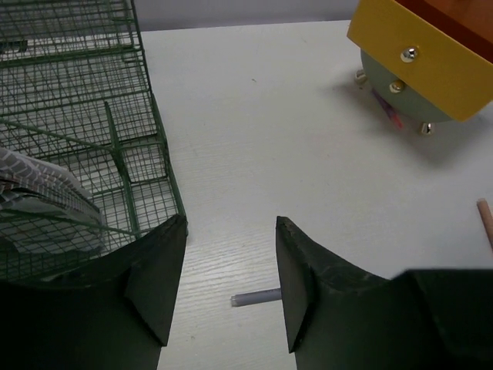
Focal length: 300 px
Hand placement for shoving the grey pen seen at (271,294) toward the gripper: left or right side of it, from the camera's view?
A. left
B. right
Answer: B. right
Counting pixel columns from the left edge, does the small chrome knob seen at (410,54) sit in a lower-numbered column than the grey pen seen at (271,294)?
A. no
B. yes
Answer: A. no
